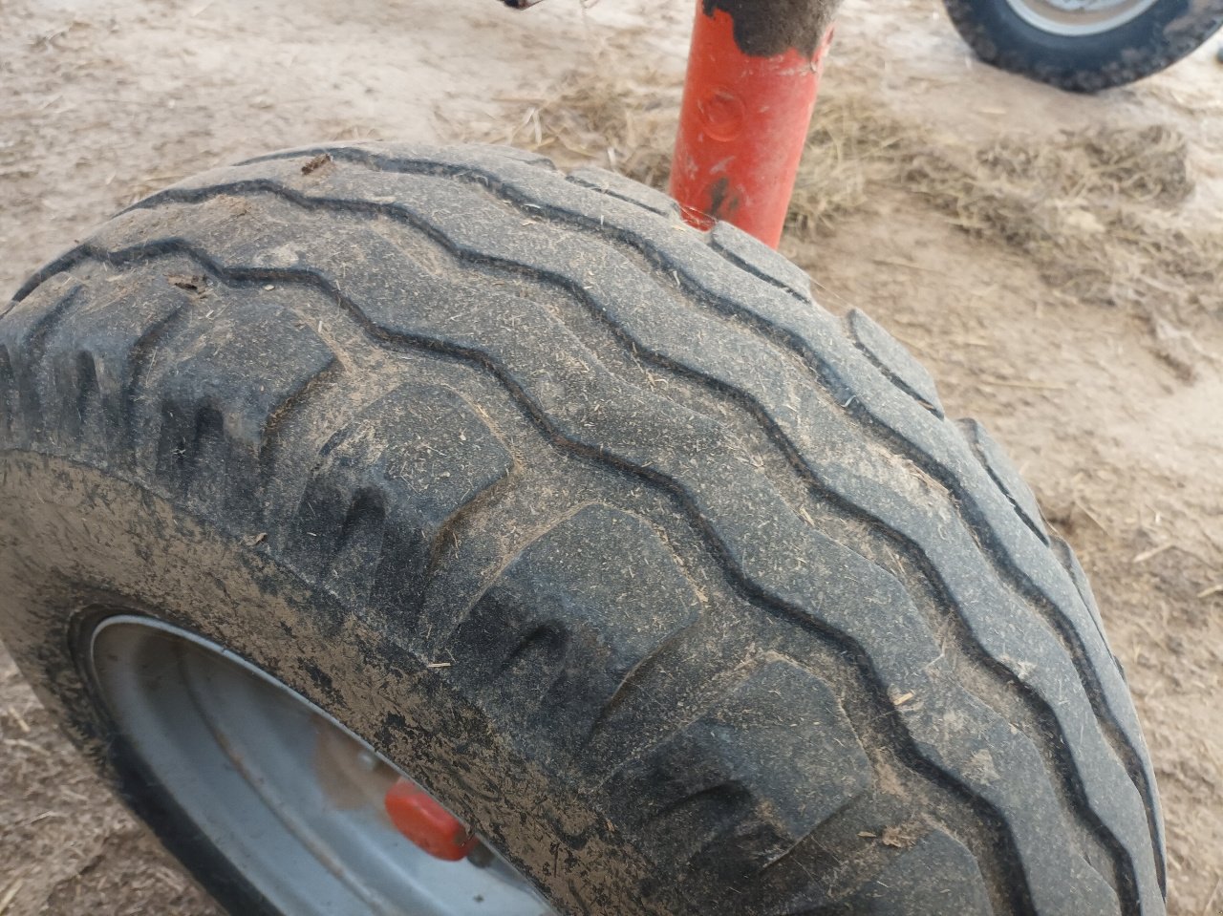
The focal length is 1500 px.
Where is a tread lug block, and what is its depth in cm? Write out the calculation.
Pixel: (749, 776)
Endpoints: (649, 832), (847, 719)
Size in the image = √((847 − 649)² + (832 − 719)²) = 228 px
Real size ≈ 7.5 cm
Distance = focal length × real size ÷ size in the image = 1500 × 7.5 ÷ 228 = 49.3 cm
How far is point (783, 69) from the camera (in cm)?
71.4
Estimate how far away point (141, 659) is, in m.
0.607
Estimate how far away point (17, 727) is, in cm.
73.0
